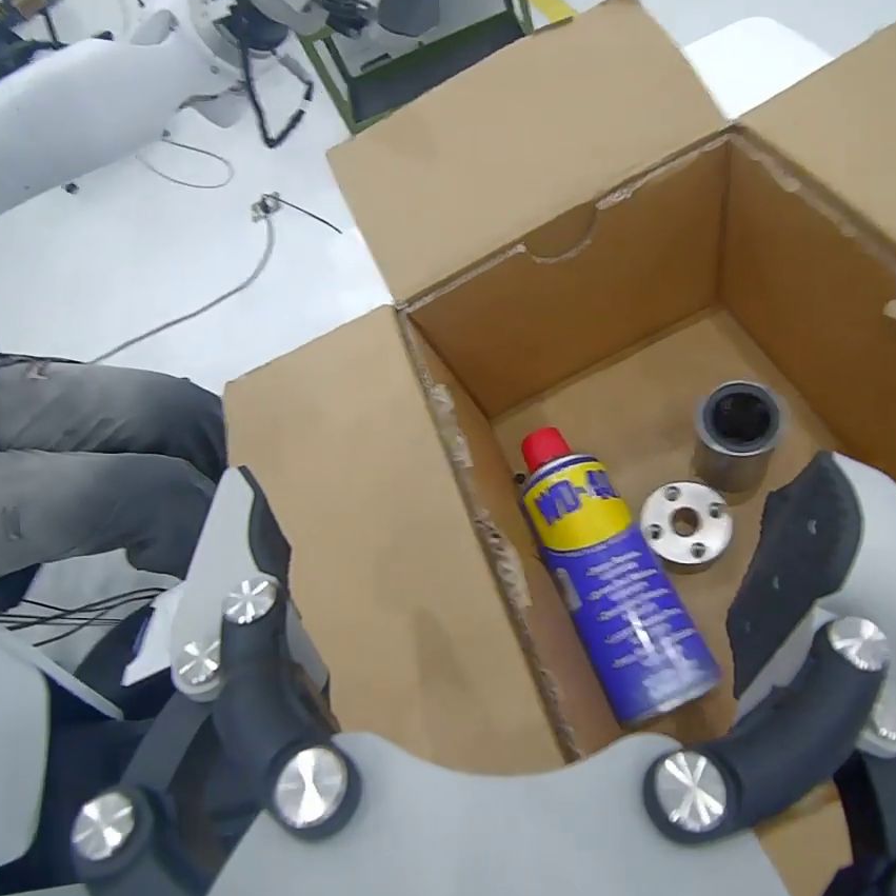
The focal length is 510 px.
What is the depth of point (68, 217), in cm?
206.4
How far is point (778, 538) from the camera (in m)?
0.090
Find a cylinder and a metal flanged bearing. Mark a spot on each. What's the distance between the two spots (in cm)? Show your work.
Cylinder: pixel (739, 421), depth ≈ 32.0 cm
Metal flanged bearing: pixel (683, 518), depth ≈ 34.7 cm
Difference in the image plane ≈ 7.2 cm
Depth difference = 34.7 − 32.0 = 2.7 cm
Distance = √(difference in the image plane² + depth difference²) = √(7.2² + 2.7²) = 7.7 cm
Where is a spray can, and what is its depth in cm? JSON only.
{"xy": [646, 649], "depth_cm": 27.2}
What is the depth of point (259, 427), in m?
0.286
